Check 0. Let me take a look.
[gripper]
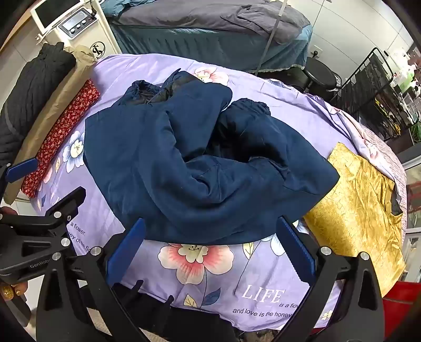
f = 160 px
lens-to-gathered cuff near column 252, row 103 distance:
30.7 cm
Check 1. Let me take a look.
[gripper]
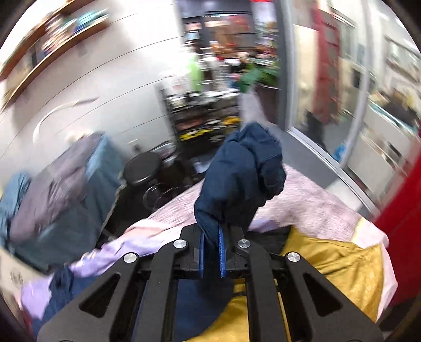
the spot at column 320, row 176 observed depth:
131.3 cm
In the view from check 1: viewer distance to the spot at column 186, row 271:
6.2 cm
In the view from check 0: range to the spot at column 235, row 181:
17.9 cm
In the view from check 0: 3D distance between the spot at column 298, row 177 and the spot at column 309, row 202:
5.6 cm
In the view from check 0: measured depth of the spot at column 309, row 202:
25.8 cm
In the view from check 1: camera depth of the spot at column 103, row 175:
76.4 cm
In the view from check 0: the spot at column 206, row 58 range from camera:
93.3 cm
